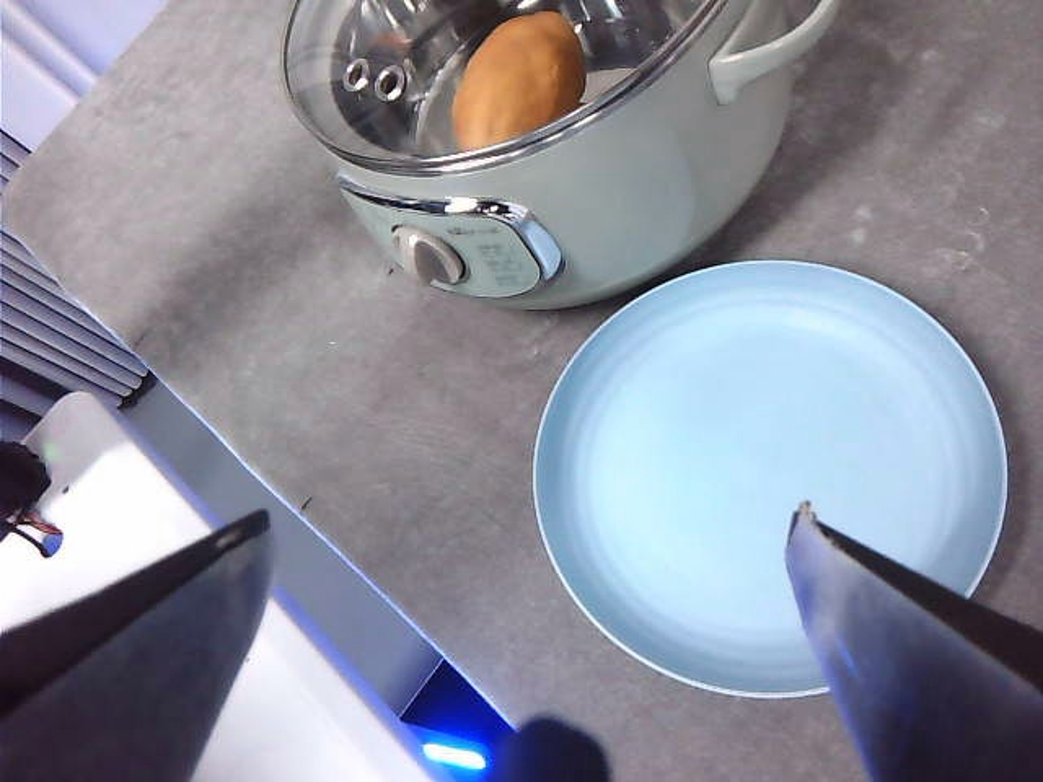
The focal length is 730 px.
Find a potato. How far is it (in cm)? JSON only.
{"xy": [523, 80], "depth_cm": 36.0}
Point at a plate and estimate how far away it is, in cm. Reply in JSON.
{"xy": [758, 386], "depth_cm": 36.1}
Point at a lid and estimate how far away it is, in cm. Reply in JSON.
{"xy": [370, 65], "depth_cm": 40.3}
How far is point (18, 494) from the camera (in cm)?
50.1
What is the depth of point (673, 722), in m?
0.32
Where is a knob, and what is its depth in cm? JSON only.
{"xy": [429, 259], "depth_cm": 35.7}
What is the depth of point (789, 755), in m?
0.30
